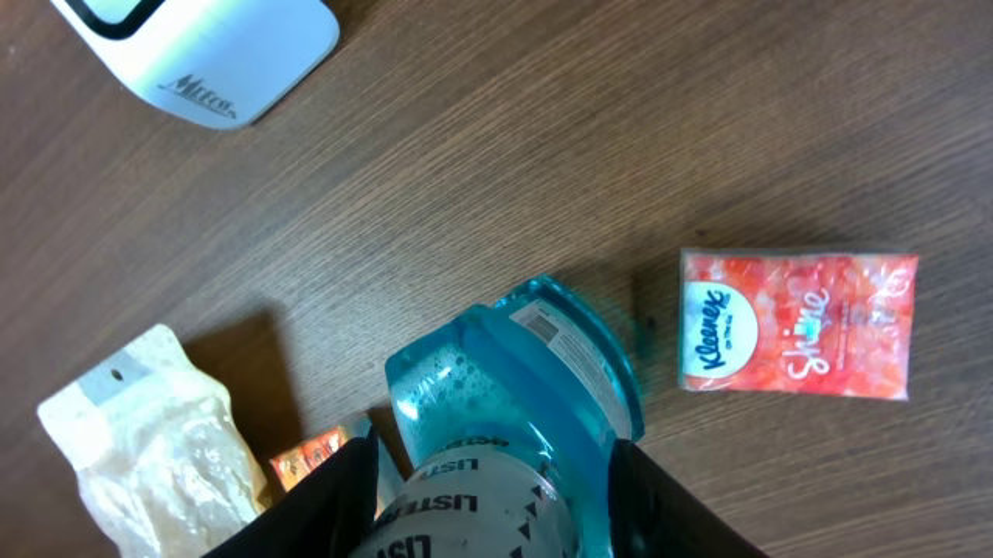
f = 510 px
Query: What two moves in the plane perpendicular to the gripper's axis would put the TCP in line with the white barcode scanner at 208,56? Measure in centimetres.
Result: 12.4 cm left; 6.9 cm up.
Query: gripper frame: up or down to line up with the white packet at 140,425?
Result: Down.
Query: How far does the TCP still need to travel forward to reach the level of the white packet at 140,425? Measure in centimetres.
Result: 14.8 cm.
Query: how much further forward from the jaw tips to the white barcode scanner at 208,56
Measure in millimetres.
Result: 164 mm.
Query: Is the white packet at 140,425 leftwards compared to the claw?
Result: Yes.
